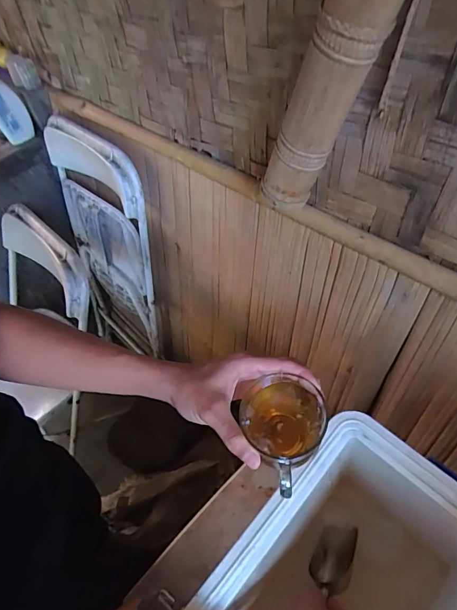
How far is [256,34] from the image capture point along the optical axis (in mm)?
535

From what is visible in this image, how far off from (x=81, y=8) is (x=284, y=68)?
565mm

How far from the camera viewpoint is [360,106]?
1.604ft

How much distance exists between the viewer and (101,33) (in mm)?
816

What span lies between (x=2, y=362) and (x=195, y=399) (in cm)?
21.7

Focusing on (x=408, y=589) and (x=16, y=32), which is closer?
(x=408, y=589)

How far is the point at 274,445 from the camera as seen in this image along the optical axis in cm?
36.5

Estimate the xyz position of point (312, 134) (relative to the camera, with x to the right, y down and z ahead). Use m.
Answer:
(0.107, -0.218, 0.478)

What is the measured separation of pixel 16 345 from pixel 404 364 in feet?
1.883

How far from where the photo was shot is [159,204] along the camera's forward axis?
1010mm

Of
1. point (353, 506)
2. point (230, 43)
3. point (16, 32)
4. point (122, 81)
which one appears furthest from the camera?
point (16, 32)

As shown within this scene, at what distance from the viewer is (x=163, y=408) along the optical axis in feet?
4.057

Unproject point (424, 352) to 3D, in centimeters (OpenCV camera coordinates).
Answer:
(31.6, 7.5, 61.7)

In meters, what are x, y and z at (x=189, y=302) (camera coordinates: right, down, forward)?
(-0.108, -0.010, 1.110)

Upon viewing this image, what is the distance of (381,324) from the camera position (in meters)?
0.649

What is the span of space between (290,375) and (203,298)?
2.279 feet

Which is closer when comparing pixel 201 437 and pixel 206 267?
pixel 206 267

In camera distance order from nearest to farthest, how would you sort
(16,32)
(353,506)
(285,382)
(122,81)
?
(285,382) → (353,506) → (122,81) → (16,32)

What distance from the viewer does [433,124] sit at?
44.2 centimetres

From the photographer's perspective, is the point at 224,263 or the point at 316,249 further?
the point at 224,263

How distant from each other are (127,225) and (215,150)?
0.385m

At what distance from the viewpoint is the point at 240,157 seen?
0.716 metres

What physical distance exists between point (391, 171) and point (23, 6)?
3.419ft
